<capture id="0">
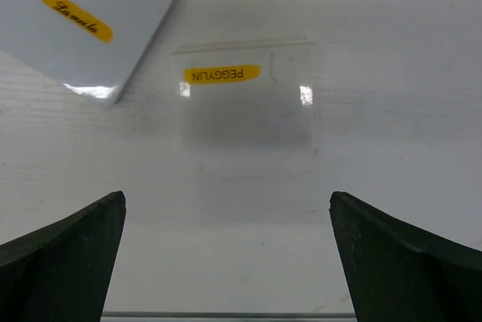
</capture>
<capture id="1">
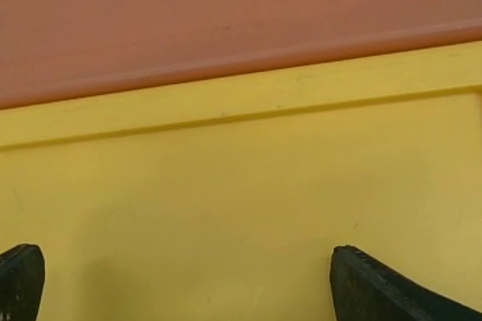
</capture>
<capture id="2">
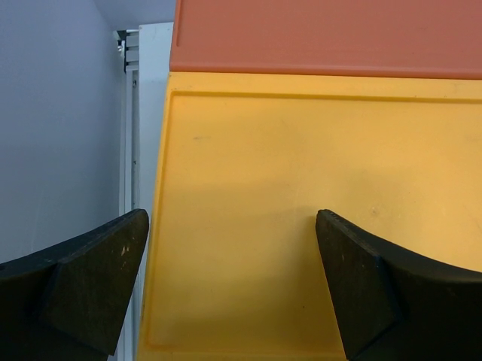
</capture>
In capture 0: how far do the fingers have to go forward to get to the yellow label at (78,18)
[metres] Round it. 0.08 meters
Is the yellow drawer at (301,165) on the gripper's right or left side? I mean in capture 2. right
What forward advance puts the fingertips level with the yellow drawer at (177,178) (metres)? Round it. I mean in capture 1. 0.03 meters
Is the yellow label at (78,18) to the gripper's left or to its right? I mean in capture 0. left
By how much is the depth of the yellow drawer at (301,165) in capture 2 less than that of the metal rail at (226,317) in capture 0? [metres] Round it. 0.12 meters
